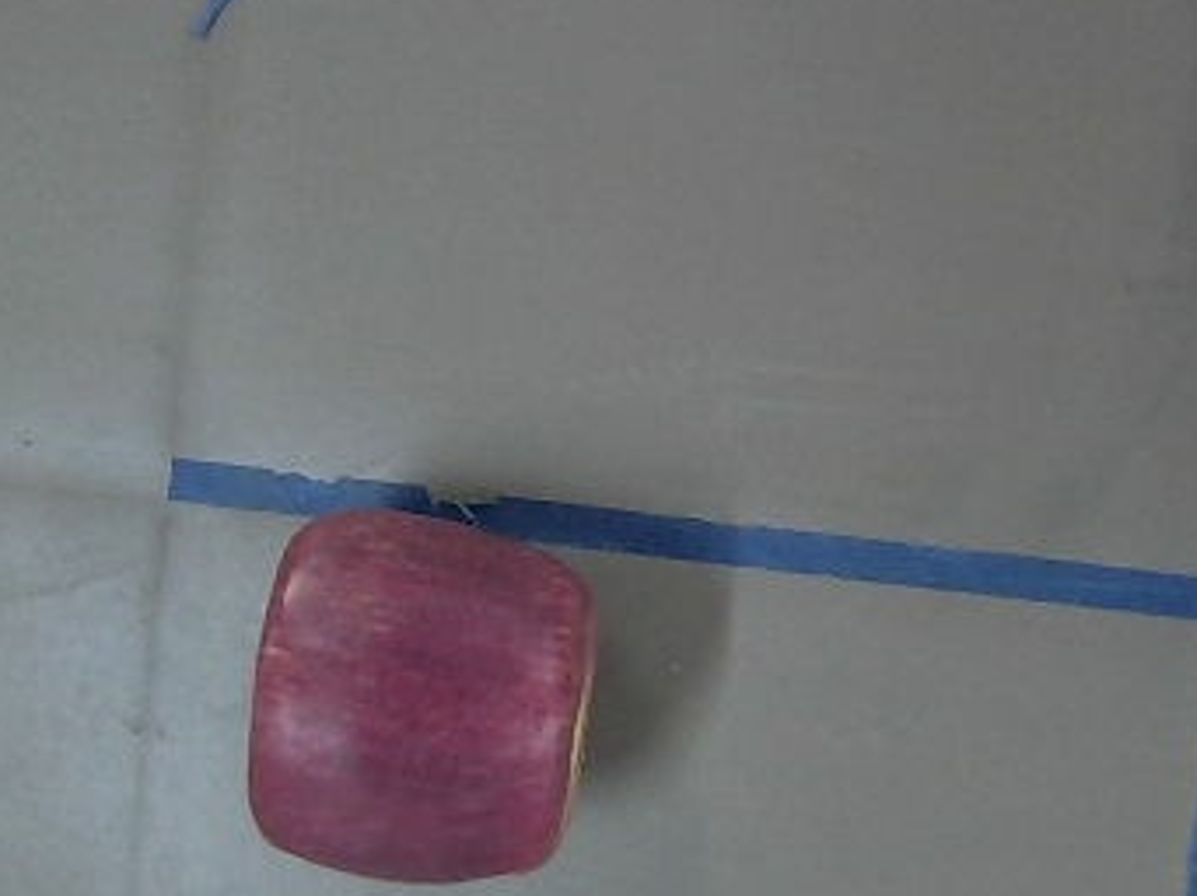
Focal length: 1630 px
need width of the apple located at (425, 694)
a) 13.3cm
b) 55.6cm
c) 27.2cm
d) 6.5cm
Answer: d) 6.5cm
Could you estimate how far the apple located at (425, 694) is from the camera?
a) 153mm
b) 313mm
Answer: b) 313mm
